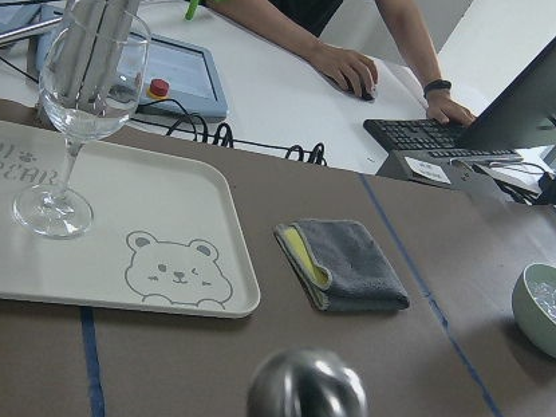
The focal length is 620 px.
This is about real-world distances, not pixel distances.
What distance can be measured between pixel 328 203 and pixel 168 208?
0.229 meters

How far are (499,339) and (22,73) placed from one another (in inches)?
28.68

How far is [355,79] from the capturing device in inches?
53.77

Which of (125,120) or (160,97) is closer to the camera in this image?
(125,120)

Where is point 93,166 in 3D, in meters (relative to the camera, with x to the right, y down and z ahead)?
(-0.189, -0.042, 0.631)

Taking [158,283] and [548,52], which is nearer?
[158,283]

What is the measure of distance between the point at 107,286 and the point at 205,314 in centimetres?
8.7

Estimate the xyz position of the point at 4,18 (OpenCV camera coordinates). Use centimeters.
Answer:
(-41.3, -28.8, 93.3)

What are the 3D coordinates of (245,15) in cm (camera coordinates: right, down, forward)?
(-7.2, -42.8, 138.9)

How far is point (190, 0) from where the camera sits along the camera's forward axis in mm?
1288

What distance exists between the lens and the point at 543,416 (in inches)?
25.49

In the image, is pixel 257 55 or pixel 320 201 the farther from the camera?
pixel 257 55

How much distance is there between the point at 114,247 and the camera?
0.559 metres

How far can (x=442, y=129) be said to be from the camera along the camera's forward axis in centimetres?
136.1

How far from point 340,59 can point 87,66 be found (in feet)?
3.225

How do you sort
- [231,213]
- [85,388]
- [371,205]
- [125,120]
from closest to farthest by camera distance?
[85,388], [125,120], [231,213], [371,205]

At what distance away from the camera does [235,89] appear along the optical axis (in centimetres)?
114.5

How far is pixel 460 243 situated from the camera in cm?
84.8

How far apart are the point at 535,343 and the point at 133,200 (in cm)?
47.8

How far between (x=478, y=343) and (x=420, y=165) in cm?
44.8

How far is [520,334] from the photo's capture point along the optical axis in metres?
0.744

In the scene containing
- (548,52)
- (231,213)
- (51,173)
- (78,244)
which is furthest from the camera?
(548,52)

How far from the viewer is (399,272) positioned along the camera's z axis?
73.2 cm
